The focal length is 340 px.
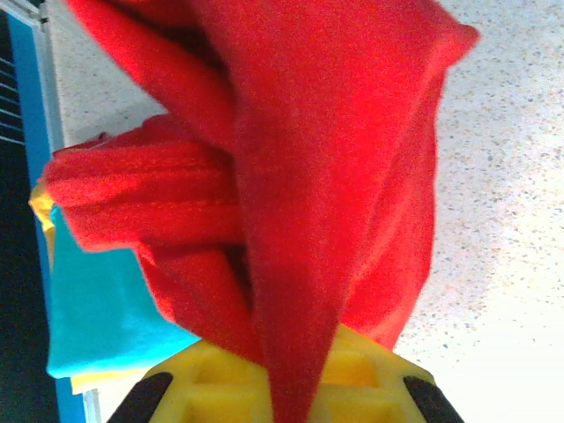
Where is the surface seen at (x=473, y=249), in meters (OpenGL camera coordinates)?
(0.176, -0.036, -0.313)

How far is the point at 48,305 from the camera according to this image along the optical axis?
1.378ft

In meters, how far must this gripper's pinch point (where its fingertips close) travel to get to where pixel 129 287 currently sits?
0.22

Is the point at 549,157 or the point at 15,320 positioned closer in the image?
the point at 549,157

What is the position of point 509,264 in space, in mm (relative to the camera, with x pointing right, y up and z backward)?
(205, -48, -306)

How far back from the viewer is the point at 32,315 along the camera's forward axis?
40.2 centimetres

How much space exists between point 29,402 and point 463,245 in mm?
488

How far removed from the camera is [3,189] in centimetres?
40.2

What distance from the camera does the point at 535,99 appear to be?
12.18 inches

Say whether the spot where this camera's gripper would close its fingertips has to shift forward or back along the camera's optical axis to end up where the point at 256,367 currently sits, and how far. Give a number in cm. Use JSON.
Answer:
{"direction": "back", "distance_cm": 2.4}

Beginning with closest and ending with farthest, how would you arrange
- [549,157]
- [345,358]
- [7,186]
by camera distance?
1. [345,358]
2. [549,157]
3. [7,186]

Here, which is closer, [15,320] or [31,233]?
[15,320]

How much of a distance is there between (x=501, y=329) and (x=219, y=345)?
0.32 metres

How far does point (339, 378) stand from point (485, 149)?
31.7cm

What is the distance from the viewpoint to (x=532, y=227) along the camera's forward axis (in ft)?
1.00

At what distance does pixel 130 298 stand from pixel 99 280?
0.102 ft

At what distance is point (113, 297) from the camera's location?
0.890 feet

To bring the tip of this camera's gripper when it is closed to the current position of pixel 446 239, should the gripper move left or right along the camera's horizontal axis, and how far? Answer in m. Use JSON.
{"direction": "right", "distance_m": 0.152}

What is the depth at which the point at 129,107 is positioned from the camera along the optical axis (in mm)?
404

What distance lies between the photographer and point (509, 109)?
1.028 feet

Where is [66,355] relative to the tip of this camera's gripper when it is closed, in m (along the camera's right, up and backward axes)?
(-0.170, -0.079, -0.172)

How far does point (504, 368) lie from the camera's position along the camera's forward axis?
0.30 m

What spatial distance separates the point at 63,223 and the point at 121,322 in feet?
0.33

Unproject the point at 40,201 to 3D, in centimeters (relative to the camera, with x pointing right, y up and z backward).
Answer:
(-22.8, 0.9, -32.1)

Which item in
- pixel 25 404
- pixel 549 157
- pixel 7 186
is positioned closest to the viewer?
pixel 549 157

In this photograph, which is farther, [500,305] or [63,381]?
[63,381]

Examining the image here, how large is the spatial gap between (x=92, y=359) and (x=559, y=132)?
44.0cm
